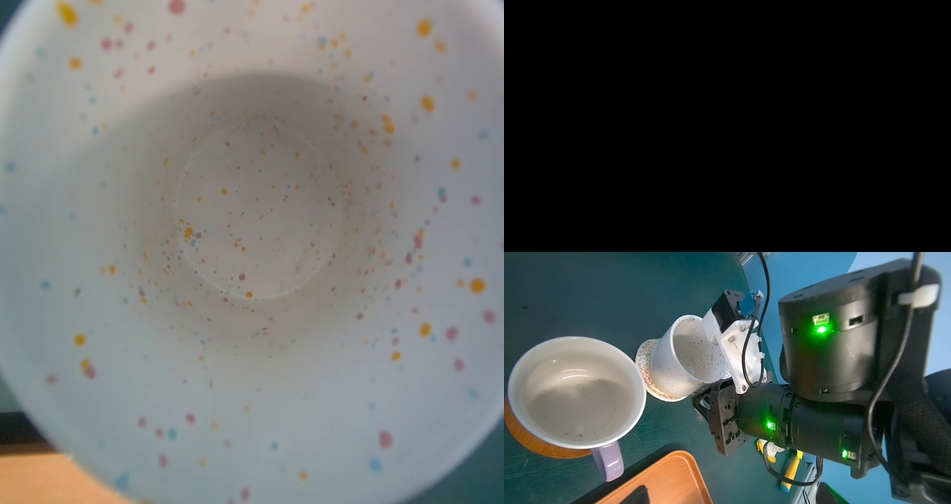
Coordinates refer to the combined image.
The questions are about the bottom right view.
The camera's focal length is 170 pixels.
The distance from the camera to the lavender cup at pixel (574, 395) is 19.8 centimetres.
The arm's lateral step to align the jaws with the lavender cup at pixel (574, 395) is 18.1 centimetres left.
